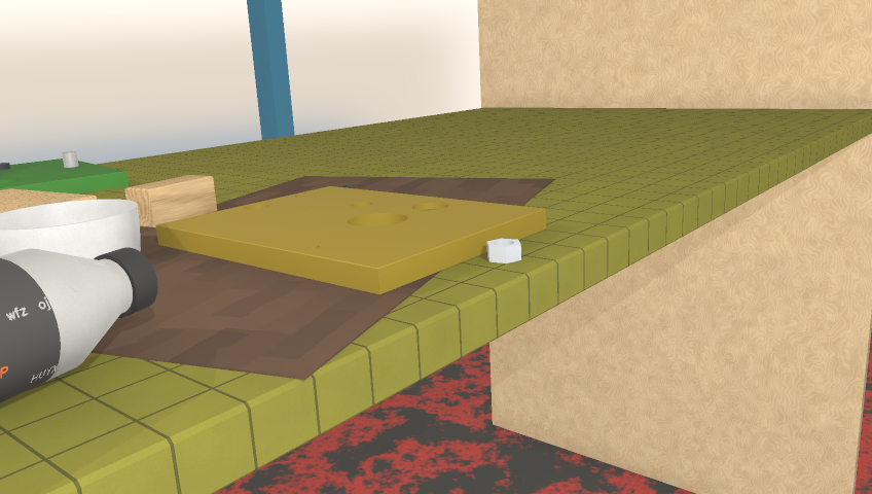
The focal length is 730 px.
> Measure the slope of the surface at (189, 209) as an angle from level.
90°.
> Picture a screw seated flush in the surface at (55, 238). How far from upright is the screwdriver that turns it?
88°.
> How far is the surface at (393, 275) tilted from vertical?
0°.
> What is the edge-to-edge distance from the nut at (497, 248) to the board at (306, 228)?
5 millimetres.
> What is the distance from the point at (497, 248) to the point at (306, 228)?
130 millimetres.
